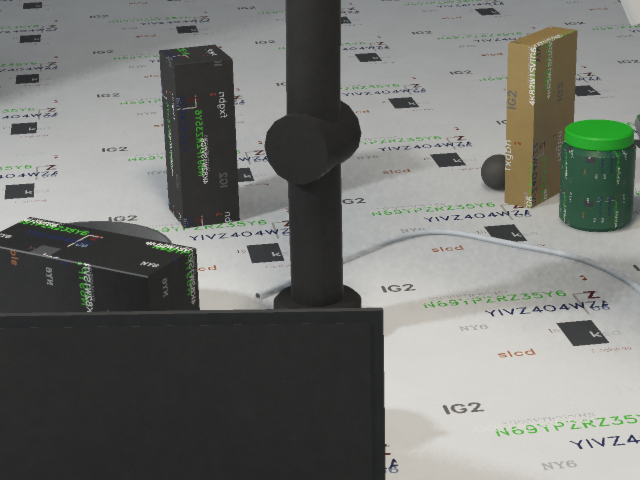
- Compute the norm of the vector from the jar at [597, 175] to the surface at [488, 229].
- 0.14 m
- Is distance camera to the box at [200, 135] smaller than 3 m?
- yes
- Tell me how far into the scene the jar at [597, 175] sits, measured from the camera.
- 1.65 m
- Please report the distance between the lens and the ball at [494, 172].
- 1.79 m
- From where this photo was taken, how far away is the surface at [397, 216]?
- 1.74 m
- From where this photo was taken, how far away is the surface at [162, 330]?
- 1.01 m
- Tell me the distance between the camera and the surface at [134, 226].
- 1.46 m
